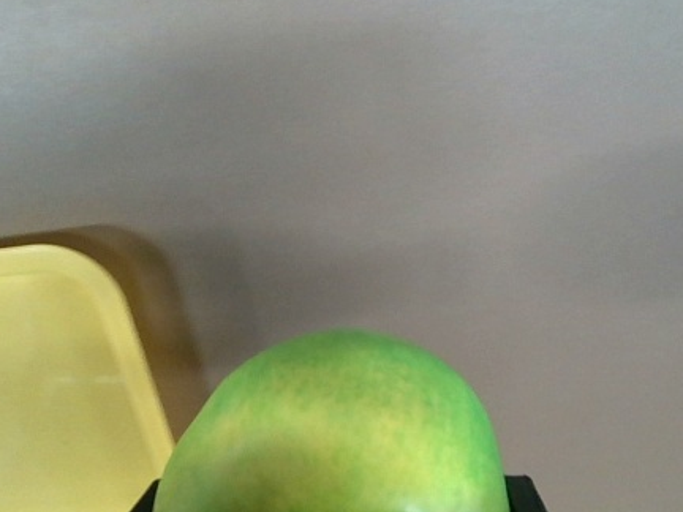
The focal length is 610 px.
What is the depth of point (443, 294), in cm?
33.7
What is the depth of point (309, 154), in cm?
30.7
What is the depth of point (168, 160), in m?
0.310
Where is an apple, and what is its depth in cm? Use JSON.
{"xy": [332, 508], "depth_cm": 10.8}
